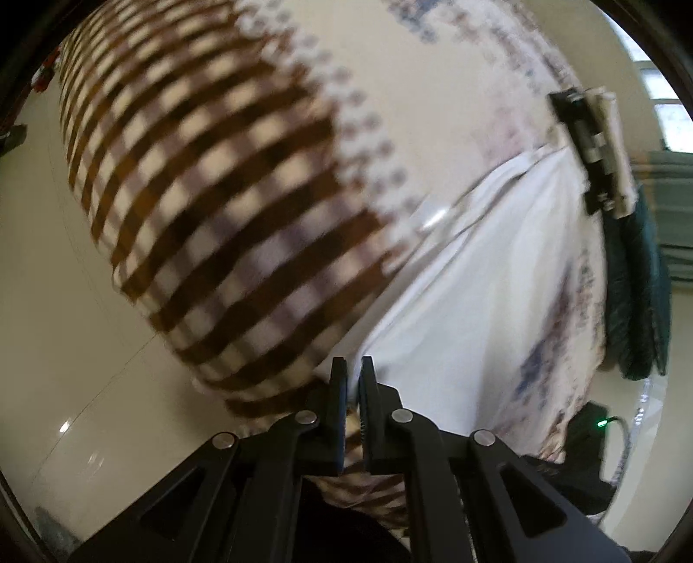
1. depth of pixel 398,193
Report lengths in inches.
~6.3 inches
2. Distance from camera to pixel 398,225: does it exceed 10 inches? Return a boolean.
False
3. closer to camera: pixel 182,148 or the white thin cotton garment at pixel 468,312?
Pixel 182,148
